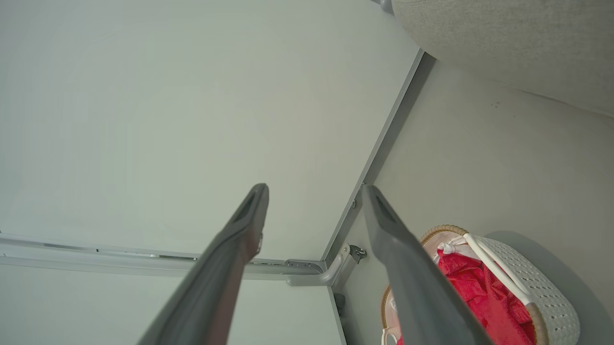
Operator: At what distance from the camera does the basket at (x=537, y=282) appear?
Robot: The camera is 297 mm from the basket at (x=537, y=282).
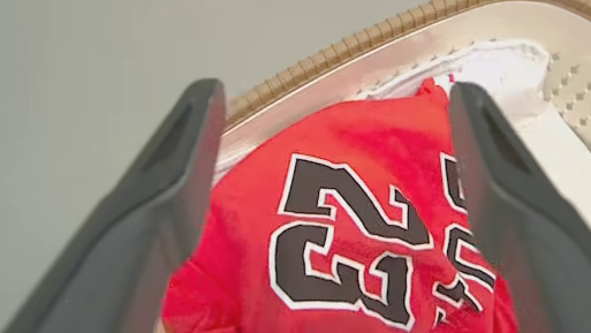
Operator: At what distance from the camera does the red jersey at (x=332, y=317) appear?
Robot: The camera is 254 mm from the red jersey at (x=332, y=317).
